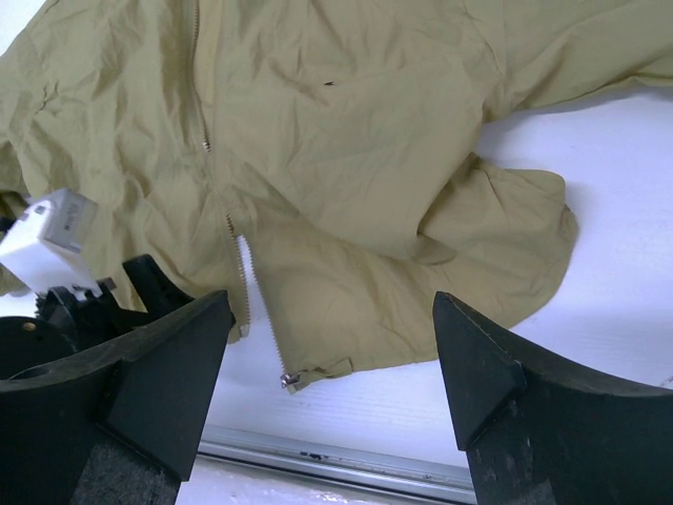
how far away is the spot at (x=523, y=344) from the camera in this shot
Tell me briefly.
Around 9.5 centimetres.

Find the distance between the spot at (x=59, y=449) and the camera. Tell me briefly.
6.3 centimetres from the camera.

Camera distance of the spot at (x=609, y=35)? Tell me briefly.
I'd say 28.2 centimetres.

I'd like to know which is nearer the camera: the spot at (x=625, y=91) or the spot at (x=262, y=66). Tell me briefly.
Should be the spot at (x=625, y=91).

Roughly how far is the spot at (x=67, y=98) from the spot at (x=523, y=344) in the actual scene? Tell me briefly.
approx 56.7 centimetres

